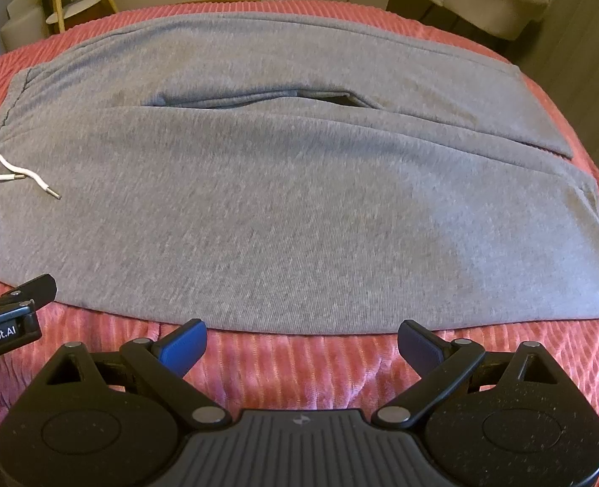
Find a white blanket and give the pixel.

No white blanket in view, so I can't say.

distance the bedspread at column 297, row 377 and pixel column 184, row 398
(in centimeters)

It's about 16.3 cm.

